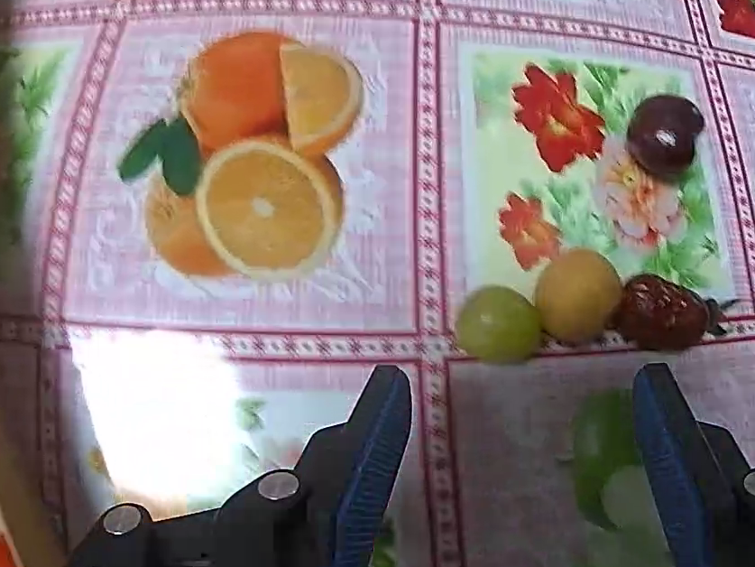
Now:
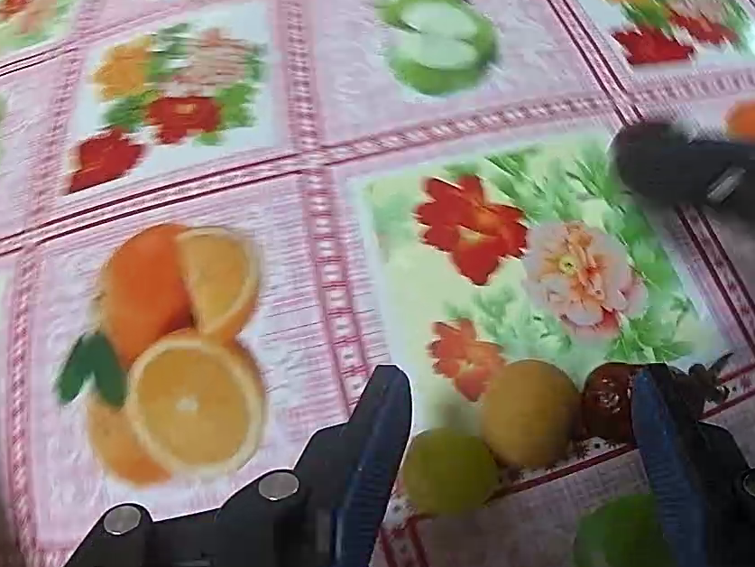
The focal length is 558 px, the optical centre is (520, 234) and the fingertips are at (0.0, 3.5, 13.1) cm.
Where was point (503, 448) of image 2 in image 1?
[554, 317]
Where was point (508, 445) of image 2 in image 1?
[559, 315]
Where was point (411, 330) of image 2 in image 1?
[488, 194]
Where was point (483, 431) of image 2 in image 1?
[532, 298]
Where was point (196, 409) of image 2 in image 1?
[269, 214]
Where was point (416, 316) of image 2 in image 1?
[494, 183]
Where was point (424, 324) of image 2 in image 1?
[500, 192]
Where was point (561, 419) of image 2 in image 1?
[602, 306]
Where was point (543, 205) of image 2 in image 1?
[622, 121]
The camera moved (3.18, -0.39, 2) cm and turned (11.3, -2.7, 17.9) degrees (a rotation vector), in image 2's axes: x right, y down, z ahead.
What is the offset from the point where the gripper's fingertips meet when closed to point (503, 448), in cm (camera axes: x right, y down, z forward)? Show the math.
Same point in image 1: (554, 317)
Lens distortion: small
Without the rotation = (554, 317) rotated by (-11.3, 2.7, -17.9) degrees = (625, 413)
Disparity in x = 625 - 503 = 122 px
Pixels from centre = 625 - 520 = 105 px
Depth = (focal length * move right - pixels from centre * move ahead) / disparity = (558 * 3.18 - 105 * 2) / 122 = (1774.44 - 210) / 122 = 1564.44 / 122 = 12.8 cm
Right of the camera ~ -0.4 cm
Down from the camera ~ 5.2 cm
Offset = (right, down, depth) - fingertips = (-0.4, 5.2, 12.8) - (0.0, 3.5, 13.1) = (-0.4, 1.7, -0.3) cm
Between the fingers? maybe
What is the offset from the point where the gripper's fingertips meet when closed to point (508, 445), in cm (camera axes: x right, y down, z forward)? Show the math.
Same point in image 1: (559, 315)
Lens distortion: small
Without the rotation = (559, 315) rotated by (-11.3, 2.7, -17.9) degrees = (630, 410)
Disparity in x = 630 - 508 = 122 px
Pixels from centre = 630 - 520 = 110 px
Depth = (focal length * move right - pixels from centre * move ahead) / disparity = (558 * 3.18 - 110 * 2) / 122 = (1774.44 - 220) / 122 = 1554.44 / 122 = 12.7 cm
Right of the camera ~ -0.3 cm
Down from the camera ~ 5.1 cm
Offset = (right, down, depth) - fingertips = (-0.3, 5.1, 12.7) - (0.0, 3.5, 13.1) = (-0.3, 1.6, -0.4) cm
Between the fingers? maybe
